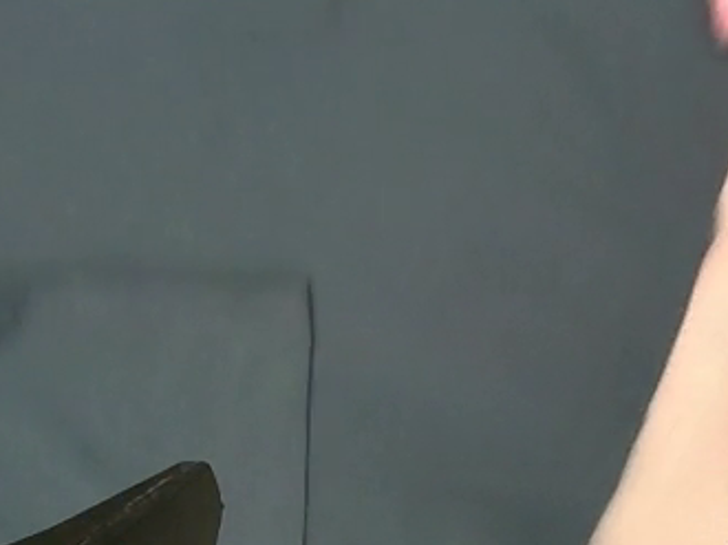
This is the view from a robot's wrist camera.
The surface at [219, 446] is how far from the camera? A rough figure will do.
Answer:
15 in
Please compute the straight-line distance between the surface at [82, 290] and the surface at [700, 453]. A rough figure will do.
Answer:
11 in
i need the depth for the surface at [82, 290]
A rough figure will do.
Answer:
14 in
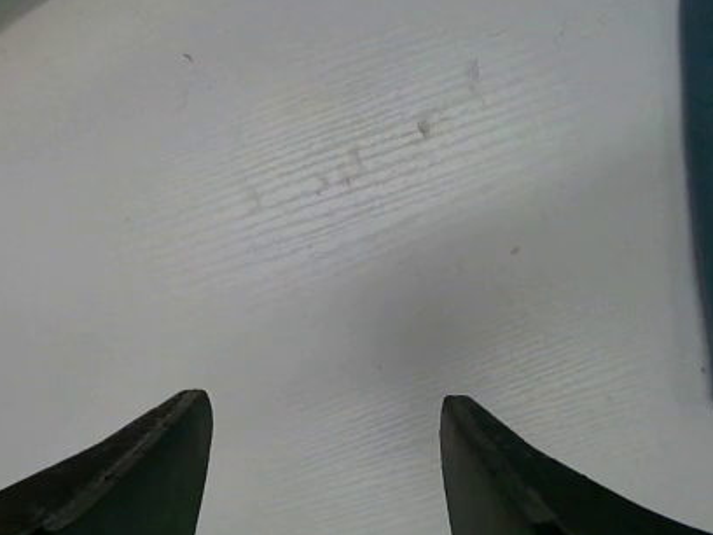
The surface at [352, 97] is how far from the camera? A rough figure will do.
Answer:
11 in
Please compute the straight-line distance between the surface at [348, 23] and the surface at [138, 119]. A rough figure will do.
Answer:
4 in
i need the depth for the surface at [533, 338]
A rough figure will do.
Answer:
11 in
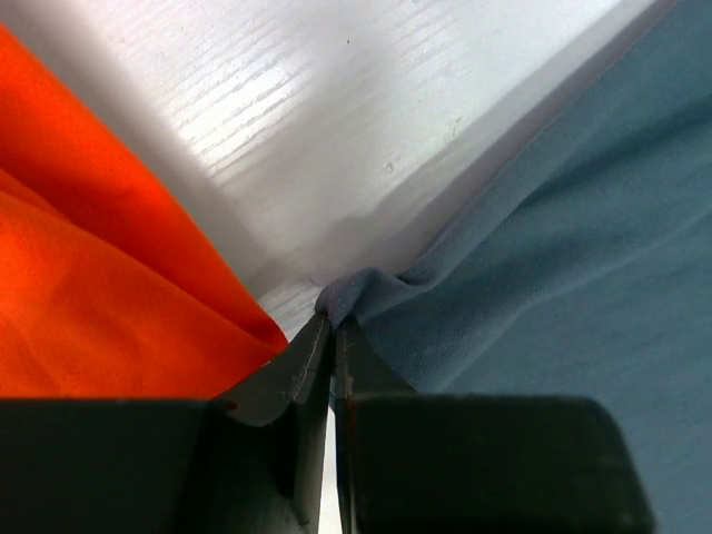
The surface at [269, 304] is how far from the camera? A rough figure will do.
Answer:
6 in
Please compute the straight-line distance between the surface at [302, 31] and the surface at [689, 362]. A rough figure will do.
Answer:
7 in
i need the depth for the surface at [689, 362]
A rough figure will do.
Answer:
7 in
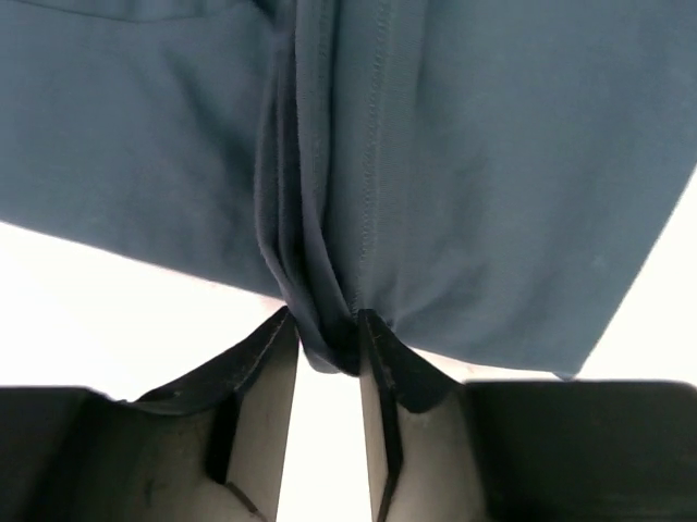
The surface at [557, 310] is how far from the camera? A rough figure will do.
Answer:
8 in
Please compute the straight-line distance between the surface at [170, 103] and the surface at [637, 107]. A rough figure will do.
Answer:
7 in
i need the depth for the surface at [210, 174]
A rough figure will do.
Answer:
7 in
